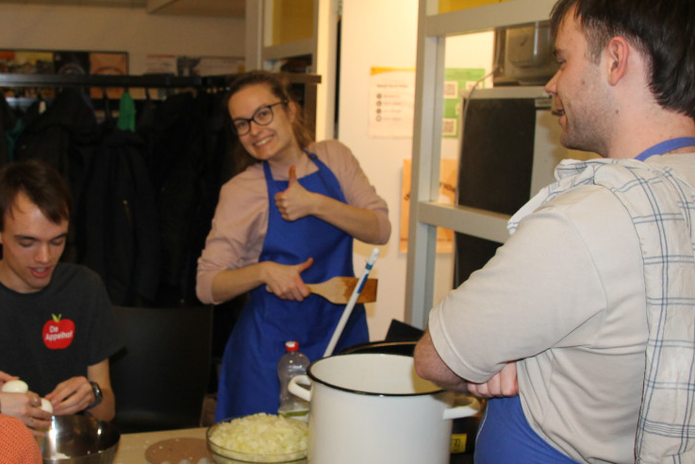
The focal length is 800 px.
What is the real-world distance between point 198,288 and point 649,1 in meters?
1.64

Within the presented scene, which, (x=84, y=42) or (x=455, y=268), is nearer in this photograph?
(x=455, y=268)

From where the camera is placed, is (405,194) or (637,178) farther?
(405,194)

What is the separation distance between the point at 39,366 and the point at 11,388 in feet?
2.38

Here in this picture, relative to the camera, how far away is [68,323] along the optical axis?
2313 mm

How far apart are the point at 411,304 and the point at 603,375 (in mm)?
1604

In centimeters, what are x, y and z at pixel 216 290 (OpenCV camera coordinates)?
(-40, 18, 239)

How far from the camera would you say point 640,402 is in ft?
3.75

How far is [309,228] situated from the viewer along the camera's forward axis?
253 centimetres

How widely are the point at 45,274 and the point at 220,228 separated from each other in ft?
1.83

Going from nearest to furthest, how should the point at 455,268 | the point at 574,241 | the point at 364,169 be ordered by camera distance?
the point at 574,241
the point at 455,268
the point at 364,169

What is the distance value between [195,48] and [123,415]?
4718mm

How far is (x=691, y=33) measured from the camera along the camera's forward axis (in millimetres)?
1154

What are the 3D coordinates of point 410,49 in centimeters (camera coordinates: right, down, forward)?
(26, -78, 356)

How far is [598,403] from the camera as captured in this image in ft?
3.81

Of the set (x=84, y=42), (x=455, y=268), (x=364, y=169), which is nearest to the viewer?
(x=455, y=268)

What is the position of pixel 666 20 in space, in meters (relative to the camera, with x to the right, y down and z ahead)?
(0.42, -0.28, 1.15)

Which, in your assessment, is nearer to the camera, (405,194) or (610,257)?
(610,257)

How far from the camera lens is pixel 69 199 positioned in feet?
7.49

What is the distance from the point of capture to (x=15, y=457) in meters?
0.94

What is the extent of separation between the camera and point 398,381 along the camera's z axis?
1.75 metres

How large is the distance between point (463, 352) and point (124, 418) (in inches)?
79.7

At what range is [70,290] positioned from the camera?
7.68 ft
